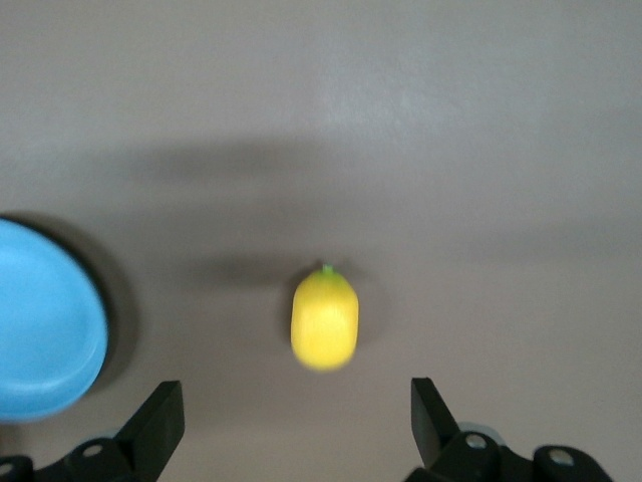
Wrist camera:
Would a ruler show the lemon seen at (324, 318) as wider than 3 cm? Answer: yes
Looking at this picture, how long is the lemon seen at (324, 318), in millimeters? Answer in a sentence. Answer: Physically, the lemon seen at (324, 318) is about 93 mm in length.
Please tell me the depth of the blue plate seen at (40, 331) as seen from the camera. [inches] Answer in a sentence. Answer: The distance from the camera to the blue plate seen at (40, 331) is 14.6 in.
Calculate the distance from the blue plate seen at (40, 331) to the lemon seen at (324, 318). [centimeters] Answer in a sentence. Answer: The vector from the blue plate seen at (40, 331) to the lemon seen at (324, 318) has a length of 28.0 cm.
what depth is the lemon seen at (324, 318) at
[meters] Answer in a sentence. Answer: The lemon seen at (324, 318) appears at a camera distance of 0.315 m.
